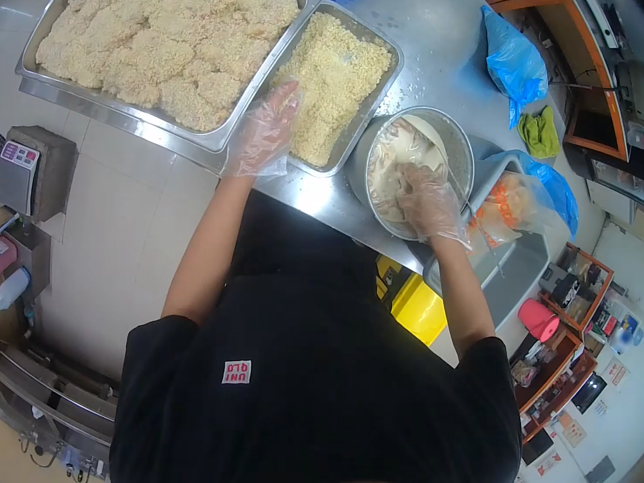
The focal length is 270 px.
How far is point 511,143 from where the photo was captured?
0.604 m

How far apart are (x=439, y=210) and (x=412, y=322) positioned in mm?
901

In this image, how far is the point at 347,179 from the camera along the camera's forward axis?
524mm

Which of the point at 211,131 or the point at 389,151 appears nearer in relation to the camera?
the point at 211,131

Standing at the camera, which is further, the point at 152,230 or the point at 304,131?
the point at 152,230

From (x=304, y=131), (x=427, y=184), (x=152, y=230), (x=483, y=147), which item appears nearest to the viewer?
(x=427, y=184)

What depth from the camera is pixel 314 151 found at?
0.473m

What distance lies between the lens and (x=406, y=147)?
18.61 inches

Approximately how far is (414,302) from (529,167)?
80.7cm

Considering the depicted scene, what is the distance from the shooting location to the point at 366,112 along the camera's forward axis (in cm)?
44.7

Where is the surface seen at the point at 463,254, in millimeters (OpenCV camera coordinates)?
(230, 19, 391)

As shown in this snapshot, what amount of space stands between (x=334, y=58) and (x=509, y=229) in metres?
0.546

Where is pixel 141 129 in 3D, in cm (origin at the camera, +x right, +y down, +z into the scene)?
(-33.1, -21.1, 38.2)

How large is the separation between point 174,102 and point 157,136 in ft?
0.375

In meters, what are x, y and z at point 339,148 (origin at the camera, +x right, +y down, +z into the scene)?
(0.034, -0.174, 0.481)

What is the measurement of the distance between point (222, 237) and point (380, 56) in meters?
0.439

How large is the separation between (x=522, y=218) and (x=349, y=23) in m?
0.574

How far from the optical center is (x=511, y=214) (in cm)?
52.2

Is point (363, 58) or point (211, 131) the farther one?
point (363, 58)

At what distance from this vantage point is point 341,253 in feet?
1.666

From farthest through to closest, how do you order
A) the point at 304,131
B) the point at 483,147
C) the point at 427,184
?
the point at 483,147 → the point at 304,131 → the point at 427,184

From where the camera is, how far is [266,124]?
13.43 inches

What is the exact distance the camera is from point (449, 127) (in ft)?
1.386
